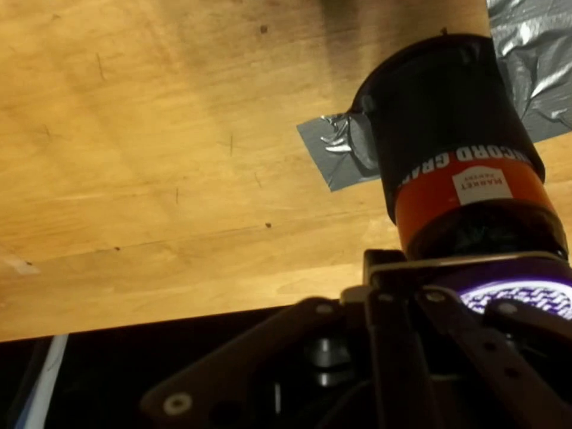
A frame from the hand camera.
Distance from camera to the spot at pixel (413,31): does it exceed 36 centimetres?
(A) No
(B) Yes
A
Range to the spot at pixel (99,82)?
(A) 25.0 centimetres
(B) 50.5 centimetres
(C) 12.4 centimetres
A
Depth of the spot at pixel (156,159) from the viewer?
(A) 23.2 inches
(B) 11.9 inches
B
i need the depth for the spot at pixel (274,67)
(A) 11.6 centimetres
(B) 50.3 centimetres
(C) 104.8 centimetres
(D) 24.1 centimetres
D
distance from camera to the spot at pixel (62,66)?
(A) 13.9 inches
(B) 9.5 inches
B
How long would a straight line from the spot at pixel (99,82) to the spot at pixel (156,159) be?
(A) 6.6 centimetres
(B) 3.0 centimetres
A
